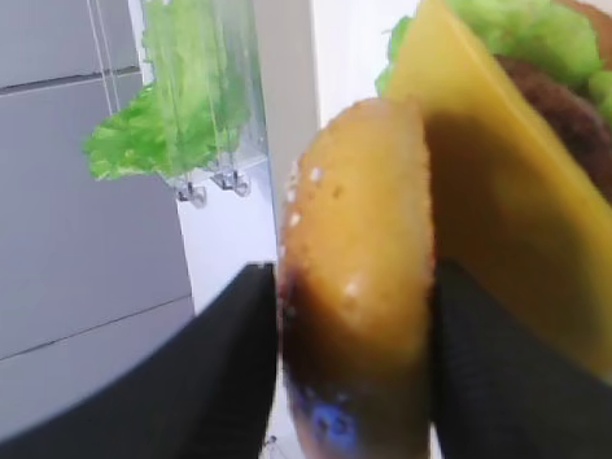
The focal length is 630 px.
[request] How much more distant from the viewpoint is point (606, 377) than point (388, 214) (inches)? Format: JSON
[reply] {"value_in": 1.0}
[request] i need the depth for the square orange-yellow cheese at (521, 227)
Use inches. Format: JSON
[reply] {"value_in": 5.4}
[request] If I'm looking through this camera, how far away is the dark patty at (567, 123) (inches)? Format: JSON
[reply] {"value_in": 5.2}
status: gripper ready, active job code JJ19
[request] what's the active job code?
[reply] the active job code is JJ19.
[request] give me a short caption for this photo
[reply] gripper close-up with burger pieces
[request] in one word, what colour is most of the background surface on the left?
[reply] grey
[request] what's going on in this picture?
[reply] a blurry orange-brown object sits between two dark gripper fingers, with burger-style pieces like green lettuce, a yellow slice and a brown patty behind it.
